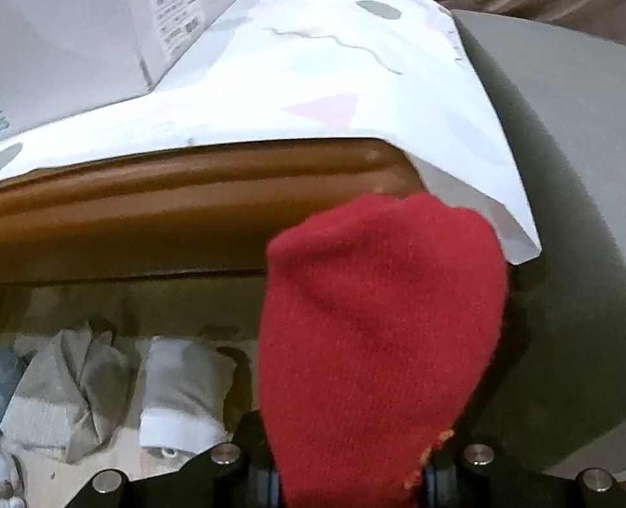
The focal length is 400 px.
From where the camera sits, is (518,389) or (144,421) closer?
(518,389)

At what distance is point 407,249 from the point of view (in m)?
0.07

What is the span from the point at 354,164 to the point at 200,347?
211mm

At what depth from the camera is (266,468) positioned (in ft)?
0.25

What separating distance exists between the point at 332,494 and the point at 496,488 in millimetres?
33

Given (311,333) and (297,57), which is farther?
(297,57)

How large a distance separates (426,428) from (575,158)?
14.4 cm

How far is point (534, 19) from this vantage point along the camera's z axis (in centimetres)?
33.3

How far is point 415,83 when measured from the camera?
0.15 metres

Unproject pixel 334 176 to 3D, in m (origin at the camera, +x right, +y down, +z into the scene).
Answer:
(0.006, -0.022, 0.113)

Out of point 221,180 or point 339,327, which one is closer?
point 339,327

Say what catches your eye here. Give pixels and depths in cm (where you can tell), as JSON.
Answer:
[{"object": "white shoe box", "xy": [34, 13]}, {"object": "spotted white cloth", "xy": [332, 84], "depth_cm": 13.0}, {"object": "red knitted garment", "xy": [377, 336], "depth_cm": 7.4}]

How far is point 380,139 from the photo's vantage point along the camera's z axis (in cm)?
10.9

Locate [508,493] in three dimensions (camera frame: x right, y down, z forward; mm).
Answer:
(36, 45, 59)

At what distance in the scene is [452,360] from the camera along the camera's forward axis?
0.243 feet

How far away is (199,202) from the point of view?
0.382ft

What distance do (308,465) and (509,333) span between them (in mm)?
182

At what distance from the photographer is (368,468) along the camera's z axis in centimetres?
7.2
